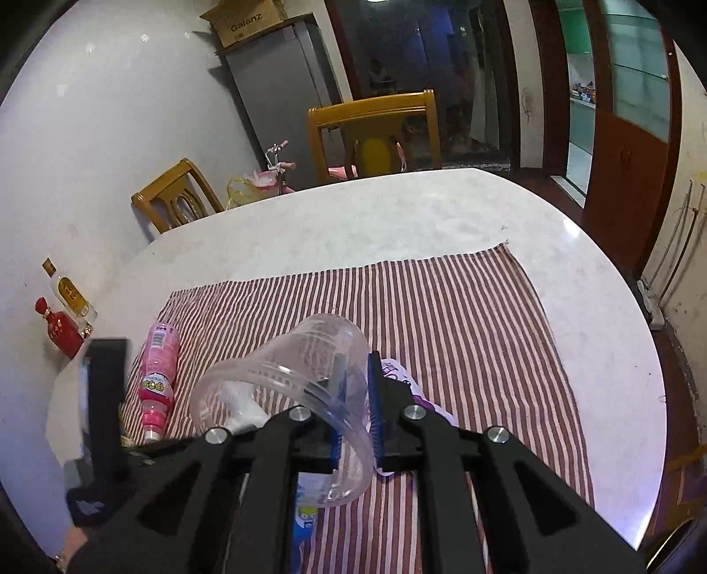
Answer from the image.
further back: the spot at pixel (496, 451) or the spot at pixel (245, 158): The spot at pixel (245, 158)
further back: the spot at pixel (489, 299) or the spot at pixel (464, 160): The spot at pixel (464, 160)
further back: the spot at pixel (516, 427) or the spot at pixel (322, 272): The spot at pixel (322, 272)
